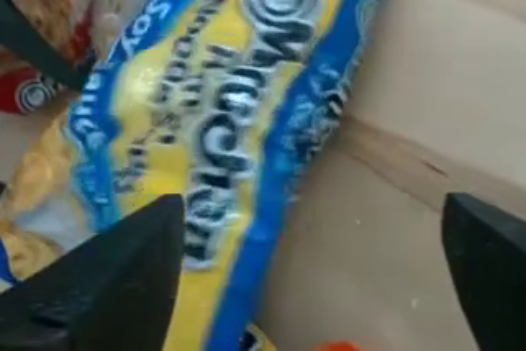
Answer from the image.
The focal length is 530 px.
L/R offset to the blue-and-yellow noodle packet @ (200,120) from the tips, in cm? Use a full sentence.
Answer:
The sideways correction needed to align the end effector with the blue-and-yellow noodle packet @ (200,120) is 3.1 centimetres to the left.
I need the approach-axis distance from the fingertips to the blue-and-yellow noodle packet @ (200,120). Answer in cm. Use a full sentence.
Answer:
The remaining forward travel before the fingers are even with the blue-and-yellow noodle packet @ (200,120) is 3.6 centimetres.
